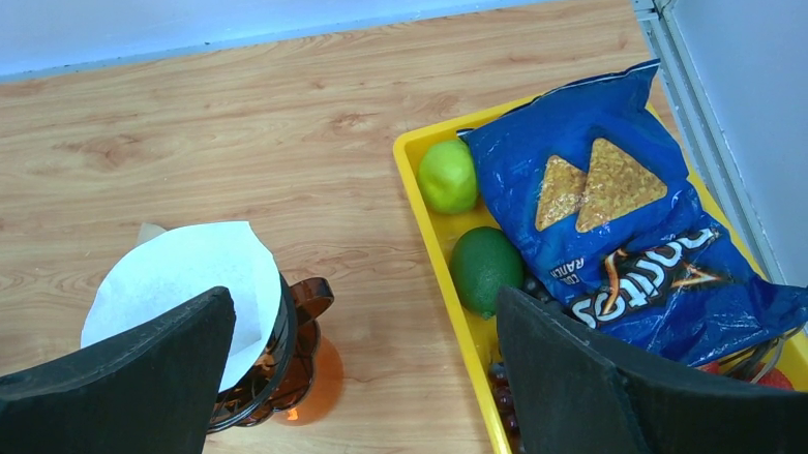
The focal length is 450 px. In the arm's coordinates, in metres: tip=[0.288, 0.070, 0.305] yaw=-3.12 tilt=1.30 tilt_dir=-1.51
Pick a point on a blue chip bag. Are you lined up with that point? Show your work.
Blue chip bag: pixel (590, 195)
Going straight down, the gripper lands at: (404, 390)
Error right in the image ≈ 0.154 m
Error up in the image ≈ 0.126 m
Image right, in the arm's axes = (cos(yaw), sin(yaw)) = (cos(-3.12), sin(-3.12)) = (-1.000, -0.022)
Image up, in the arm's axes = (-sin(yaw), cos(yaw)) = (0.022, -1.000)
Move = error right * image right + error up * image up = 0.154 * (-1.000, -0.022) + 0.126 * (0.022, -1.000) = (-0.151, -0.129) m
New position = tip + move = (0.288, 0.070) + (-0.151, -0.129) = (0.137, -0.059) m
Length of the move = sqrt((-0.151)^2 + (-0.129)^2) = 0.199 m
Lined up (within 0.02 m)? 0.199 >= 0.02, so no
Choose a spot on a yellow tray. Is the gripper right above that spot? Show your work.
Yellow tray: pixel (422, 138)
Going straight down, the gripper lands at: (404, 390)
Error right in the image ≈ 0.031 m
Error up in the image ≈ 0.233 m
Image right, in the arm's axes = (cos(yaw), sin(yaw)) = (cos(-3.12), sin(-3.12)) = (-1.000, -0.022)
Image up, in the arm's axes = (-sin(yaw), cos(yaw)) = (0.022, -1.000)
Move = error right * image right + error up * image up = 0.031 * (-1.000, -0.022) + 0.233 * (0.022, -1.000) = (-0.026, -0.234) m
New position = tip + move = (0.288, 0.070) + (-0.026, -0.234) = (0.262, -0.164) m
Length of the move = sqrt((-0.026)^2 + (-0.234)^2) = 0.235 m
Lined up (within 0.02 m)? 0.235 >= 0.02, so no
